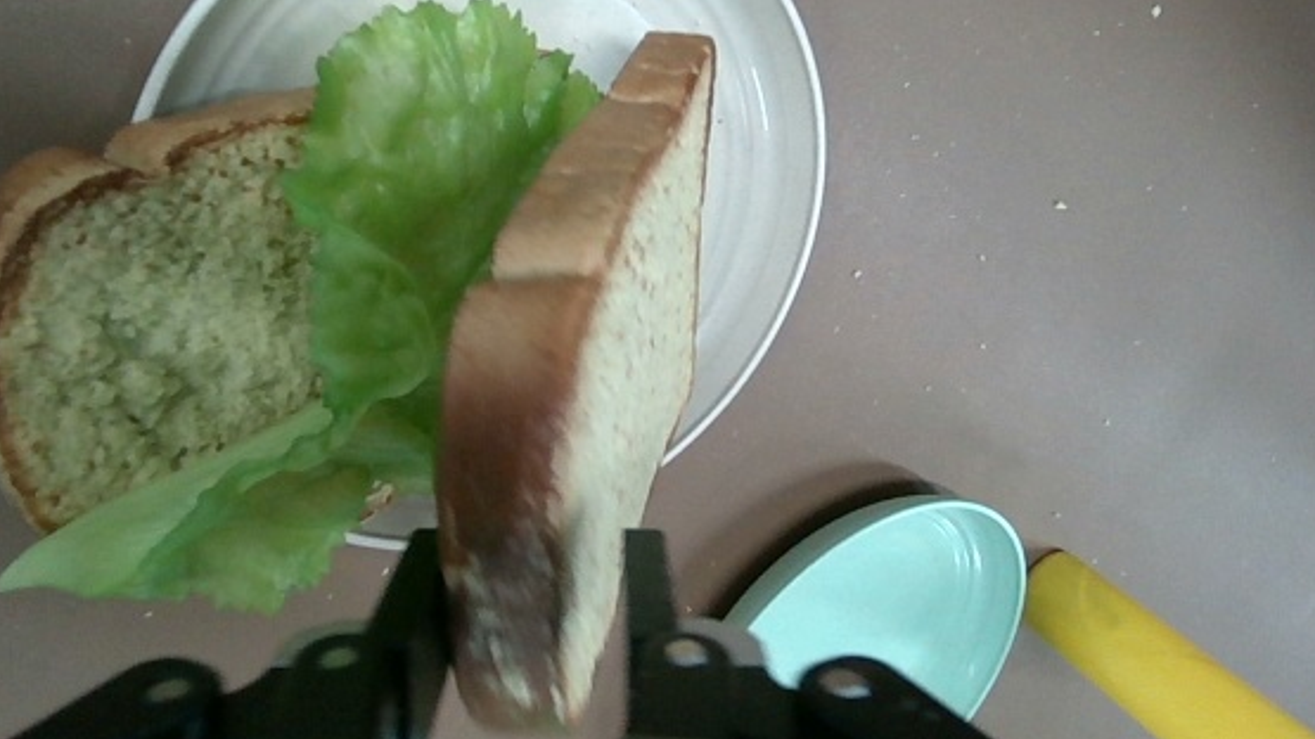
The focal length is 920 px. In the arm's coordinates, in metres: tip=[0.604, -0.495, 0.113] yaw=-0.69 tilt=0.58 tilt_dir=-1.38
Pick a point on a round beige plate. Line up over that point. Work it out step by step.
Round beige plate: at (764, 131)
Where the gripper would land: (537, 582)
Offset right in the picture ≈ 0.129 m
Offset up in the picture ≈ 0.030 m
Picture right, in the arm's axes = (cos(yaw), sin(yaw)) = (cos(-0.69), sin(-0.69)) = (0.771, -0.637)
Picture up, in the arm's axes = (-sin(yaw), cos(yaw)) = (0.637, 0.771)
Move = offset right × picture right + offset up × picture up = 0.129 × (0.771, -0.637) + 0.030 × (0.637, 0.771) = (0.119, -0.059) m
New position = tip + move = (0.604, -0.495) + (0.119, -0.059) = (0.723, -0.554) m
Distance to move = √(0.119² + (-0.059)²) = 0.133 m
Lined up before moving (within 0.02 m)? 0.133 ≥ 0.02, so no
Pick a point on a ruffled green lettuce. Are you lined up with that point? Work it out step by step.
Ruffled green lettuce: at (411, 216)
Where the gripper would land: (537, 582)
Offset right in the picture ≈ -0.003 m
Offset up in the picture ≈ 0.052 m
Picture right, in the arm's axes = (cos(yaw), sin(yaw)) = (cos(-0.69), sin(-0.69)) = (0.771, -0.637)
Picture up, in the arm's axes = (-sin(yaw), cos(yaw)) = (0.637, 0.771)
Move = offset right × picture right + offset up × picture up = -0.003 × (0.771, -0.637) + 0.052 × (0.637, 0.771) = (0.031, 0.042) m
New position = tip + move = (0.604, -0.495) + (0.031, 0.042) = (0.635, -0.453) m
Distance to move = √(0.031² + 0.042²) = 0.052 m
Lined up (within 0.02 m)? 0.052 ≥ 0.02, so no
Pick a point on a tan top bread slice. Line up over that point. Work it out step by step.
Tan top bread slice: at (576, 368)
Where the gripper would land: (537, 582)
Offset right in the picture ≈ -0.002 m
Offset up in the picture ≈ 0.061 m
Picture right, in the arm's axes = (cos(yaw), sin(yaw)) = (cos(-0.69), sin(-0.69)) = (0.771, -0.637)
Picture up, in the arm's axes = (-sin(yaw), cos(yaw)) = (0.637, 0.771)
Move = offset right × picture right + offset up × picture up = -0.002 × (0.771, -0.637) + 0.061 × (0.637, 0.771) = (0.037, 0.048) m
New position = tip + move = (0.604, -0.495) + (0.037, 0.048) = (0.641, -0.447) m
Distance to move = √(0.037² + 0.048²) = 0.061 m
Lined up before moving (within 0.02 m)? 0.061 ≥ 0.02, so no
